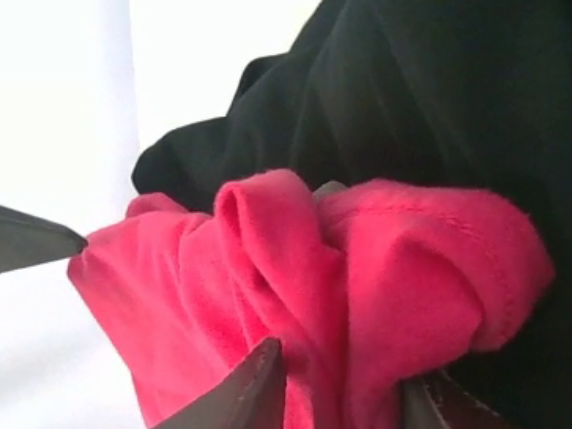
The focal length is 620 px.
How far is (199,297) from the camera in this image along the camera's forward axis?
0.194 m

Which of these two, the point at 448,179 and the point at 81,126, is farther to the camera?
the point at 81,126

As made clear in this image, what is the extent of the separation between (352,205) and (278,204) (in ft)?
0.050

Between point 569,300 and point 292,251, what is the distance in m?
0.054

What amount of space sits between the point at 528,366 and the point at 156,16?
549mm

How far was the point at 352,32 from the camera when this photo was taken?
0.492ft

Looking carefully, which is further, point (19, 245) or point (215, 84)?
point (215, 84)

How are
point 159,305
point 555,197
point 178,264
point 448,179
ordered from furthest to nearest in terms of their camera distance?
1. point 159,305
2. point 178,264
3. point 448,179
4. point 555,197

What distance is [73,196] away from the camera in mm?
772

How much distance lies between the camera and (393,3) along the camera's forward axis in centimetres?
12.0

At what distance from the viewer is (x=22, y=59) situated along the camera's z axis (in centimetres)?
70.1

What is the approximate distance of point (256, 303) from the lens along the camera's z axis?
5.24 inches

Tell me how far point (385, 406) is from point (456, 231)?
38 millimetres

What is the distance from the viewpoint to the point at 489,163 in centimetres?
11.3

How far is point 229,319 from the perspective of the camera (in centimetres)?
18.3

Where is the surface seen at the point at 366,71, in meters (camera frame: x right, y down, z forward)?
(0.019, -0.033, 0.145)

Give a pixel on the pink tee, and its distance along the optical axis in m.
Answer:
[374,270], 0.113 m

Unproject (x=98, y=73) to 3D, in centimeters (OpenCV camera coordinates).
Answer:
(-21.1, -15.8, 73.9)
